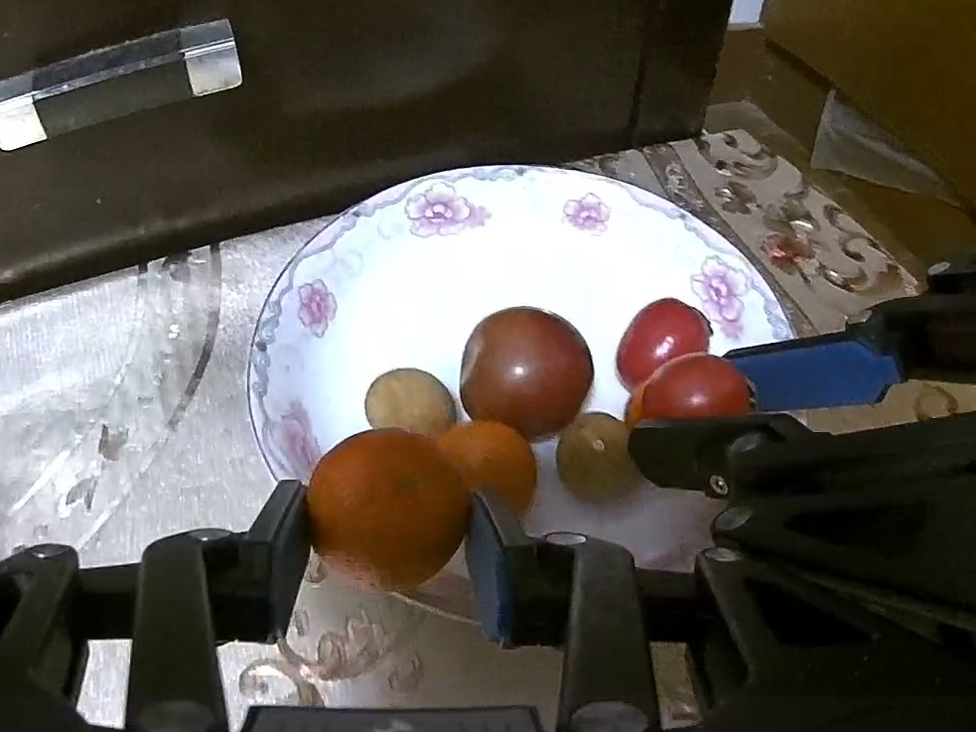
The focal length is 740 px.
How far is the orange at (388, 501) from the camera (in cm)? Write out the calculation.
Real span: about 3.2 cm
Edge pixels: (388, 428), (388, 589)
Apparent span = 589 - 428 = 161 px
Depth = focal length * real span / apparent span = 740 * 3.2 / 161 = 14.7 cm
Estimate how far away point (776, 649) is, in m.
0.067
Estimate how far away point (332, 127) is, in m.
0.289
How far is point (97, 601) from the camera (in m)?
0.091
